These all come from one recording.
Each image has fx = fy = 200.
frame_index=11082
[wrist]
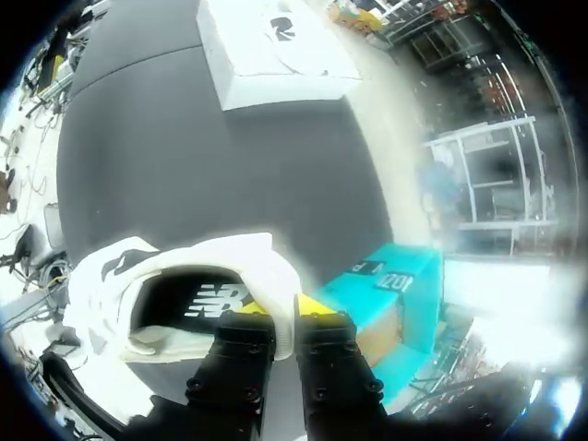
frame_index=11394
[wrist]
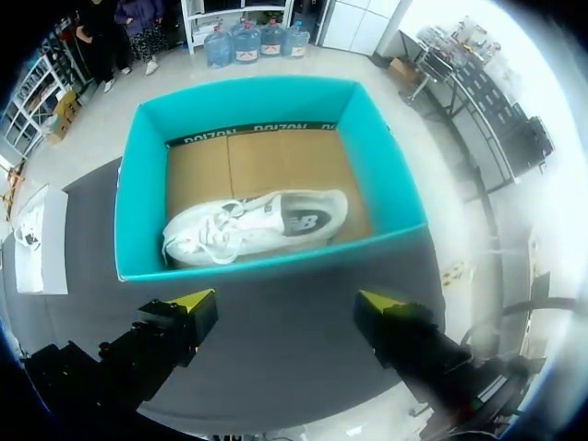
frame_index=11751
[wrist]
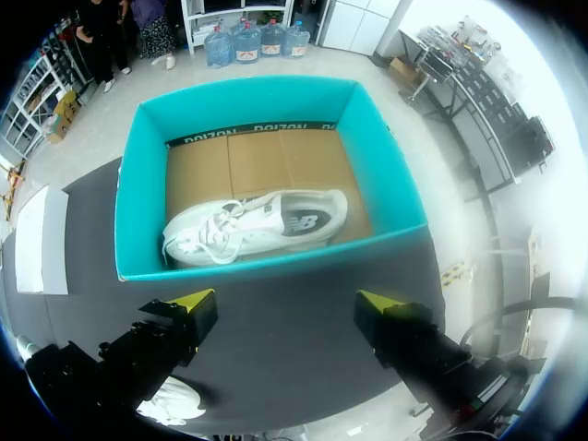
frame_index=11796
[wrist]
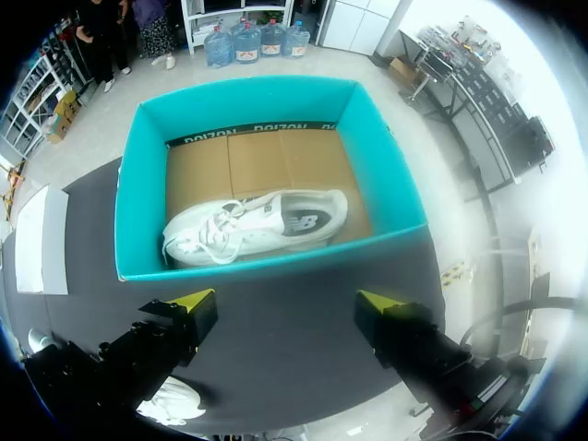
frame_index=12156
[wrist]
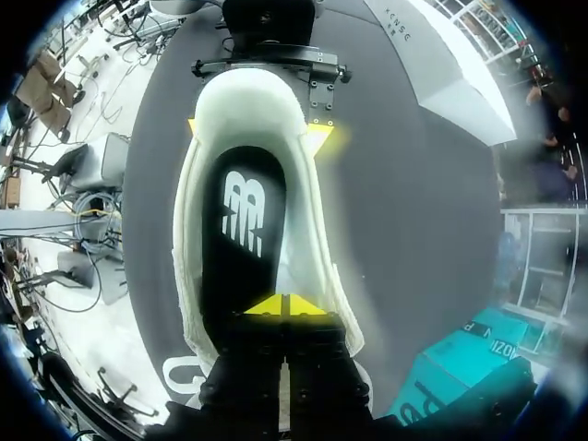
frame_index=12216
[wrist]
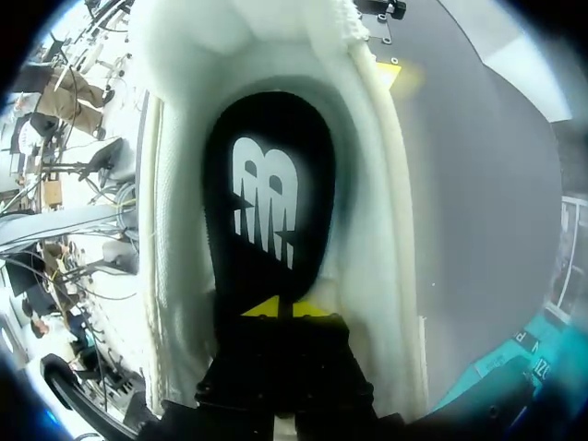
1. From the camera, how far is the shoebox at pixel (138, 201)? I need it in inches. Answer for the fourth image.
about 8.5 in
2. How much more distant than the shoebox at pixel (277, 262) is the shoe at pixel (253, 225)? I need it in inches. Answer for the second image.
about 2.1 in
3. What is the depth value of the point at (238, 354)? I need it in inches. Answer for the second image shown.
about 11.0 in
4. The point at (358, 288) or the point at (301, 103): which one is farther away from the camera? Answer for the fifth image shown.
the point at (358, 288)
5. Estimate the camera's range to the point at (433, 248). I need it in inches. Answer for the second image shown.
about 15.8 in
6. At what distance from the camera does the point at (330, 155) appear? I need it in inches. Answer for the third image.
about 15.9 in
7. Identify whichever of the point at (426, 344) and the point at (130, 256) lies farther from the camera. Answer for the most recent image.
the point at (130, 256)
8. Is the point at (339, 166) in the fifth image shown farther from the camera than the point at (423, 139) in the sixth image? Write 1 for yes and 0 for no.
1
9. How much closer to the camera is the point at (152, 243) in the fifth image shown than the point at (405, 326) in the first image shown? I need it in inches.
12.5 in
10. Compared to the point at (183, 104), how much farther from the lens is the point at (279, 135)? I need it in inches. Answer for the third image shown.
about 5.5 in
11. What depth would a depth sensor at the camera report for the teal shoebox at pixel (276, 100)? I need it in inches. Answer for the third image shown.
about 12.2 in
